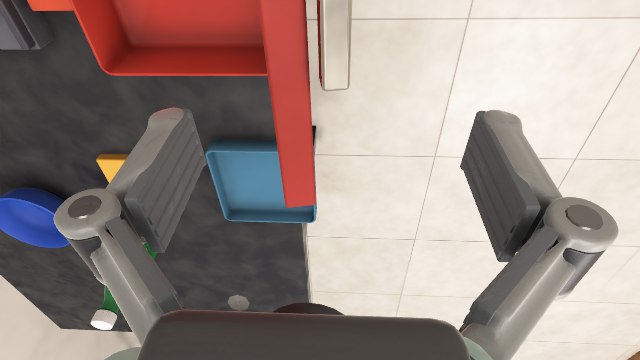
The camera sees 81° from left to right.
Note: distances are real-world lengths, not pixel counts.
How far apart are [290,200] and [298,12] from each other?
0.340 ft

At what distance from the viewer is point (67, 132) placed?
1.539 feet

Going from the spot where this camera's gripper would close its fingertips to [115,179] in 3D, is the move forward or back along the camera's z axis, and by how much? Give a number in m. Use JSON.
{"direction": "back", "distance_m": 0.031}

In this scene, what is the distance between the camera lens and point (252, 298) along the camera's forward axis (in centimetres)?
73.3

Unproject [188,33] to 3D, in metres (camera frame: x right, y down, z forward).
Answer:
(-0.130, -0.145, 0.369)

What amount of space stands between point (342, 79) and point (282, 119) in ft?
0.121

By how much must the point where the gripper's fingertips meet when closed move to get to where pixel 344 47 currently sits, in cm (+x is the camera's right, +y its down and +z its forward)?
(0.5, -3.5, 0.9)

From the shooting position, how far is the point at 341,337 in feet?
0.114

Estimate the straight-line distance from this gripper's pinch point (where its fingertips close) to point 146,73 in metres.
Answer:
0.272

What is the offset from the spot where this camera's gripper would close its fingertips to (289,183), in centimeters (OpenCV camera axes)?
(-2.1, 1.8, 6.8)

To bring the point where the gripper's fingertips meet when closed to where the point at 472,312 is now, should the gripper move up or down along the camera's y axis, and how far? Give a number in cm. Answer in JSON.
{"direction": "down", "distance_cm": 4.3}

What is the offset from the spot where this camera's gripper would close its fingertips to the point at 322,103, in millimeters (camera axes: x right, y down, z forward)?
(4, -241, 1117)

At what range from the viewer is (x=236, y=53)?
36.2cm

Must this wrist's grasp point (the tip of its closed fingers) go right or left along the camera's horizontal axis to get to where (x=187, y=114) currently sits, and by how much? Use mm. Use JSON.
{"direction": "left", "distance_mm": 49}

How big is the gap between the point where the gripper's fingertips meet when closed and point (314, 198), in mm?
84

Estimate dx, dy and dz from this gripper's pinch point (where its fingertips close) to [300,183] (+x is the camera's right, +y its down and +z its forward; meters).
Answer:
(-0.015, 0.018, 0.069)

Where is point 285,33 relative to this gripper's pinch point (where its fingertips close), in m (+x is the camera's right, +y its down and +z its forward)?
(-0.018, -0.042, 0.012)

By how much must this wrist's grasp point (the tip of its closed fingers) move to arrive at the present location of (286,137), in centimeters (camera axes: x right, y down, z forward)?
(-2.0, -0.5, 4.7)

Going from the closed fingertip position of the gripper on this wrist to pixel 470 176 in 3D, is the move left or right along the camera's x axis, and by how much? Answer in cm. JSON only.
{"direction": "right", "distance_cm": 4.8}
